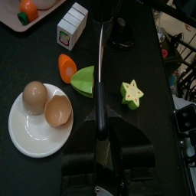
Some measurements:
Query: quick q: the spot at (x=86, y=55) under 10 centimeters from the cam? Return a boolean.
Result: False
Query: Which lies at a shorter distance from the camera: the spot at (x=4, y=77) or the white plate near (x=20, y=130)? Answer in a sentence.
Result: Depth-wise, of the spot at (x=4, y=77) and the white plate near (x=20, y=130), the nearer is the white plate near (x=20, y=130).
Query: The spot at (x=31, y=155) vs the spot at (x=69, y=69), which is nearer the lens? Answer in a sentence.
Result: Looking at the spot at (x=31, y=155) and the spot at (x=69, y=69), what sits nearer the lens is the spot at (x=31, y=155).
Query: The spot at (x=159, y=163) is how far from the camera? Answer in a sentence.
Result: Relative to the camera, the spot at (x=159, y=163) sits at a depth of 24.1 centimeters.
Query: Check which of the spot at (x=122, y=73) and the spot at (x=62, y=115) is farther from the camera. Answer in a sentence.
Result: For the spot at (x=122, y=73) versus the spot at (x=62, y=115), the deeper object is the spot at (x=122, y=73).
